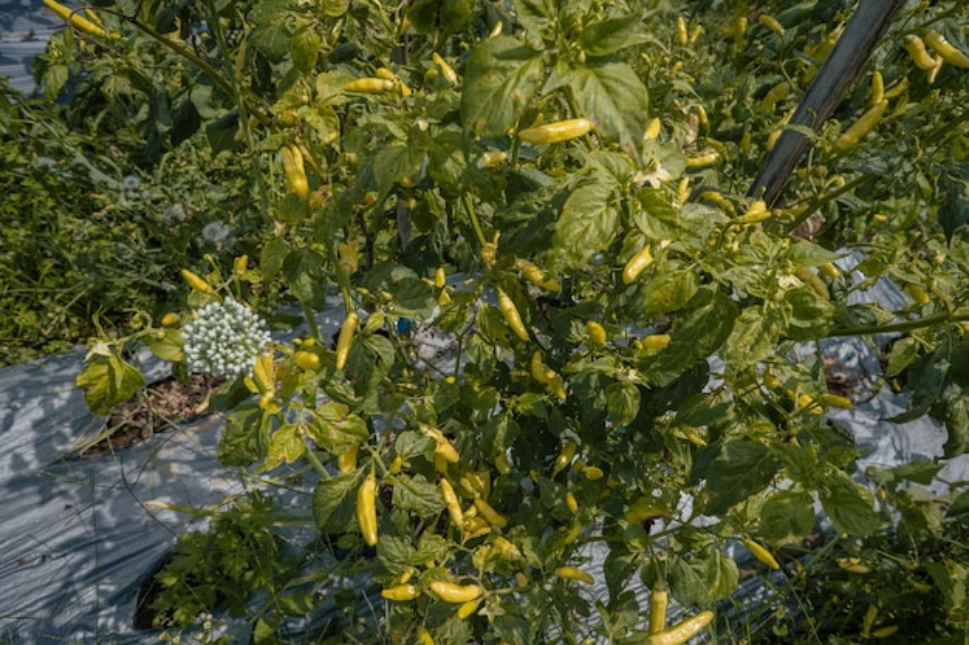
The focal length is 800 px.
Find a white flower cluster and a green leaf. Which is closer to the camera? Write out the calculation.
White flower cluster: at (225, 339), depth: about 57.8 cm
Green leaf: at (499, 85), depth: about 42.1 cm
Comparison: 42.1 < 57.8
Closer: green leaf
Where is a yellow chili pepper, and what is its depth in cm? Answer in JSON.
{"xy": [556, 132], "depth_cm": 49.2}
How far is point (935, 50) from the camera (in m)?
0.669
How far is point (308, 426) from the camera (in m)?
0.572
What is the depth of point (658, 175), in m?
0.488
